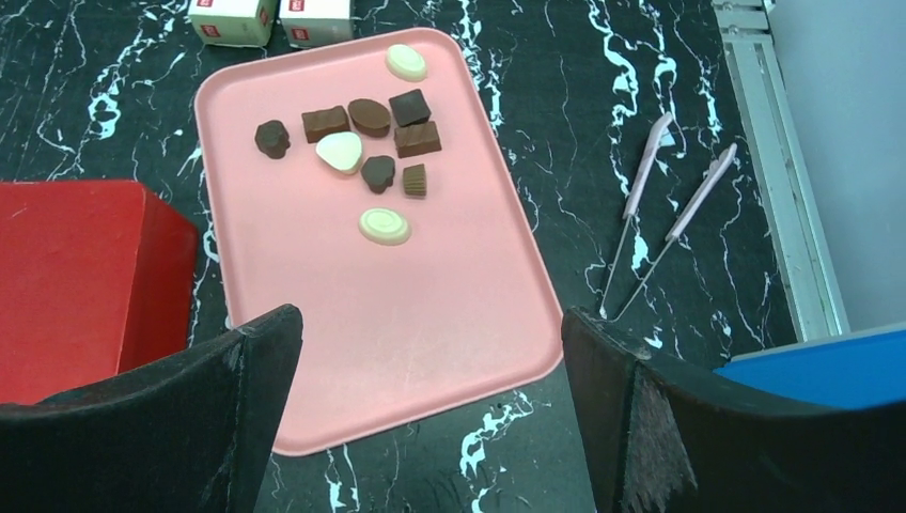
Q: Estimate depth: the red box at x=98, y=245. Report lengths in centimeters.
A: 26.8 centimeters
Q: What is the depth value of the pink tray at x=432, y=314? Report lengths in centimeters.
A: 33.2 centimeters
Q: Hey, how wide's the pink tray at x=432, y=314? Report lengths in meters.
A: 0.224 meters
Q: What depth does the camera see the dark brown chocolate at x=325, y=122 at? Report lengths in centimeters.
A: 36.0 centimeters
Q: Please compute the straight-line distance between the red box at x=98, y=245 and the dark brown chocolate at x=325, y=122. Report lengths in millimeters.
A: 173 millimeters
